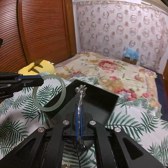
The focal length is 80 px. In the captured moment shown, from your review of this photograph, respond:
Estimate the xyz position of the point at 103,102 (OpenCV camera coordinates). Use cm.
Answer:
(5.1, 4.7, 19.5)

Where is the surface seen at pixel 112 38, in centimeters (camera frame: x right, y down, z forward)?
(67.6, -107.4, 156.8)

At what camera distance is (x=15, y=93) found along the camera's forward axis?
27.1cm

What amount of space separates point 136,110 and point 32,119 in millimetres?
306

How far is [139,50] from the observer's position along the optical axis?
4.472 ft

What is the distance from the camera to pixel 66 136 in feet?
0.208

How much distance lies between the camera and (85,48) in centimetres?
208.4

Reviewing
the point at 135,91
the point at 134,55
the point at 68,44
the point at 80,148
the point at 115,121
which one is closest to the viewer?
the point at 80,148

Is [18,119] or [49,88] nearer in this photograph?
[18,119]

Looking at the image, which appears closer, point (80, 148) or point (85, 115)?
point (85, 115)

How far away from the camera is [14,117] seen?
0.576 ft

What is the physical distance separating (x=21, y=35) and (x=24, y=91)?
687 mm

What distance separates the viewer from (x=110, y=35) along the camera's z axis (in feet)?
5.101

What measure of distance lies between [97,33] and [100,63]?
1.119 metres

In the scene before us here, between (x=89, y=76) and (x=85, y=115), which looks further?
(x=89, y=76)

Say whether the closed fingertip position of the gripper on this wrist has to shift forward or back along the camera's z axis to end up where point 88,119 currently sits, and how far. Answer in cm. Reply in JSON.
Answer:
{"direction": "back", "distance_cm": 3.7}

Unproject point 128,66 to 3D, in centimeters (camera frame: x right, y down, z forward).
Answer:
(63.7, -24.9, 99.2)

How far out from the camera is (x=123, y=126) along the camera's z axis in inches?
6.31

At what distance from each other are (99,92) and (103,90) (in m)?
0.013

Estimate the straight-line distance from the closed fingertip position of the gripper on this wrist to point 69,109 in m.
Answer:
0.091

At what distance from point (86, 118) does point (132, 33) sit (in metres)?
1.964

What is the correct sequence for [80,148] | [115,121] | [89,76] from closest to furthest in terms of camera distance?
[80,148]
[115,121]
[89,76]

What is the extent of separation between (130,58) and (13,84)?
6.009 feet

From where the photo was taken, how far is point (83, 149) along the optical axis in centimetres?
12.7

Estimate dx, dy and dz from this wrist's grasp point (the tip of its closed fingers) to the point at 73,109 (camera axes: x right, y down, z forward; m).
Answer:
(-0.022, 0.029, 0.080)

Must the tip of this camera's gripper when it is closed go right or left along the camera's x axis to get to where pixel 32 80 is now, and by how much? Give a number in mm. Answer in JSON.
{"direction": "left", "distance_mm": 85}

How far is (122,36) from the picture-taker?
1.411 meters
